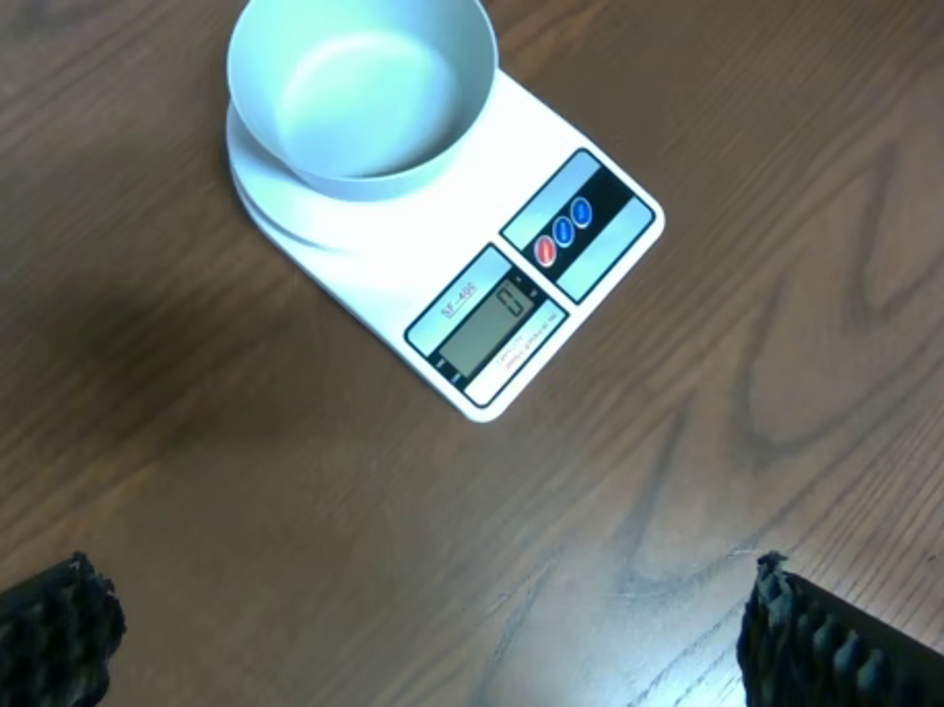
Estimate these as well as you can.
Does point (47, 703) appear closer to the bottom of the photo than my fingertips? Yes.
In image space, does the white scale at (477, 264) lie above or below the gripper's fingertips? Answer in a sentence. In the image, the white scale at (477, 264) is above the gripper's fingertips.
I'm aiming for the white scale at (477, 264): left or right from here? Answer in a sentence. To grasp the white scale at (477, 264), the jaws have to slide right.
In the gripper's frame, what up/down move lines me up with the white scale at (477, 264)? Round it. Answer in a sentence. The TCP, moving up or down in gripper coordinates to center on the white scale at (477, 264), needs to go 0.03 m down.
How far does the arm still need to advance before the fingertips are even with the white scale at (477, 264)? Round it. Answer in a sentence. Counting only the direction the gripper points, the white scale at (477, 264) is ahead of the jaw tips by 0.26 m.
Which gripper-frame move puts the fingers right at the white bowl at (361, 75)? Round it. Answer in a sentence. The move that takes the tool tip to the white bowl at (361, 75), in its own frame, is 0.04 m to the left, 0.06 m up and 0.30 m forward.
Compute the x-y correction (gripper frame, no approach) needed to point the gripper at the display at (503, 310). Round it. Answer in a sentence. Aligning the claw with the display at (503, 310) in the tool frame takes 0.04 m to the right and 0.05 m down.
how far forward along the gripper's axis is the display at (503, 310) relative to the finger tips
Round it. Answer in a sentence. The display at (503, 310) lies ahead of the gripper tips, along the gripper axis, by 0.25 m.
